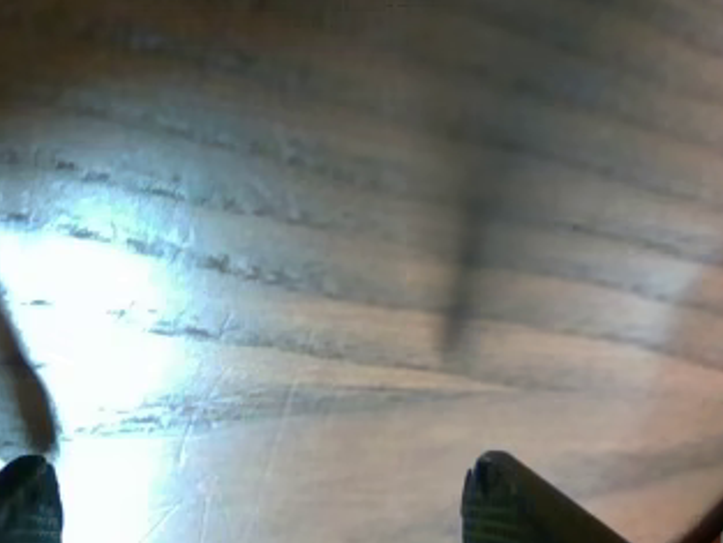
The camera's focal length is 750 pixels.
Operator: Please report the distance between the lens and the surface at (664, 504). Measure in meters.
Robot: 0.163
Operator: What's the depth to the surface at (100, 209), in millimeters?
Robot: 75
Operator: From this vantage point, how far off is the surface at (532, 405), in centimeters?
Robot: 12.4
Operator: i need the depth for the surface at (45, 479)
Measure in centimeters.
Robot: 8.6
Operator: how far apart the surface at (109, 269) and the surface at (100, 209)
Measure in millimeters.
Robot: 8
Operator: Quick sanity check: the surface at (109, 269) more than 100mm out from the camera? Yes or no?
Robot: No.
